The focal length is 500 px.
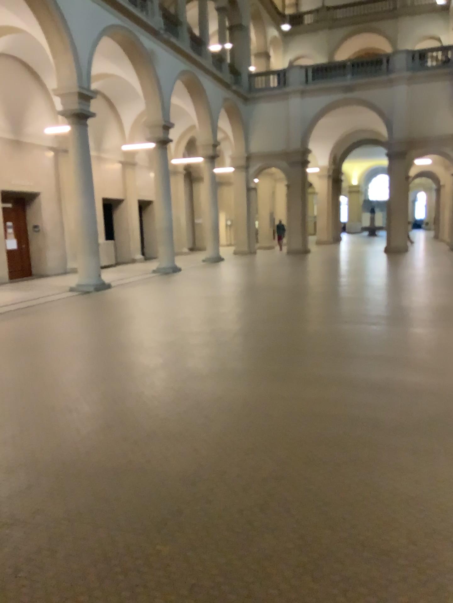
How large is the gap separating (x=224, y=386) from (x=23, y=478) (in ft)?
6.53

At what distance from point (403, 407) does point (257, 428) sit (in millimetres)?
1230

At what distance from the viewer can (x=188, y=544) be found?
241 cm

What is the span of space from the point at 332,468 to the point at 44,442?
2015 millimetres

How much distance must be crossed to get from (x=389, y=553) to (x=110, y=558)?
4.23 feet

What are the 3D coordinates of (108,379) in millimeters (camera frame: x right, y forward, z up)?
(-1141, 4859, -825)

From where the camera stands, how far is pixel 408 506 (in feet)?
8.70

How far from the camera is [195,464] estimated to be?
3.18 meters

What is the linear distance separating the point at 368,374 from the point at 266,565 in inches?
113

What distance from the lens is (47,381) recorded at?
4824 millimetres

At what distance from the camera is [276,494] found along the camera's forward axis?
2.80m

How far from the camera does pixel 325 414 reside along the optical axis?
3928 millimetres

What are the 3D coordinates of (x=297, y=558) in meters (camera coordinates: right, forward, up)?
(0.33, 2.28, -1.21)

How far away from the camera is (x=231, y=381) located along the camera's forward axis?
473cm

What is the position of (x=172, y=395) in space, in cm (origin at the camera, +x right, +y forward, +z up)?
(-47, 441, -89)

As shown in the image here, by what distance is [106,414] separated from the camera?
4039 mm

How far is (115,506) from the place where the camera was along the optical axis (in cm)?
274
